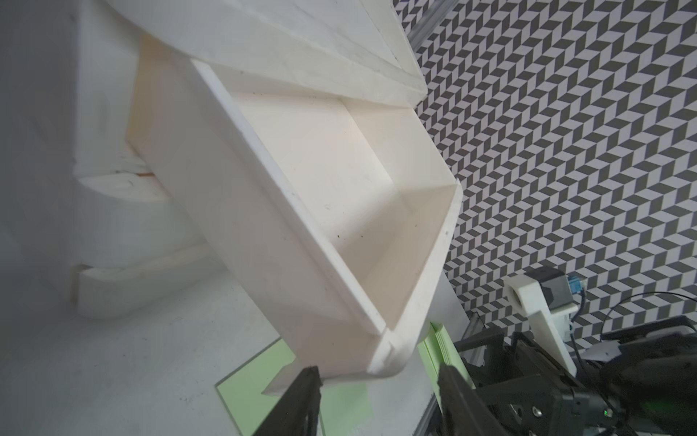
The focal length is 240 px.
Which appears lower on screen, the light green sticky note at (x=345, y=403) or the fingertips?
the light green sticky note at (x=345, y=403)
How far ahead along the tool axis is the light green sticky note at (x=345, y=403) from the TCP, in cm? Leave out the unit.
12.6
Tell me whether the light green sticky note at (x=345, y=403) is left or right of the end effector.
left
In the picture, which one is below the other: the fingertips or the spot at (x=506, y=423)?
the spot at (x=506, y=423)
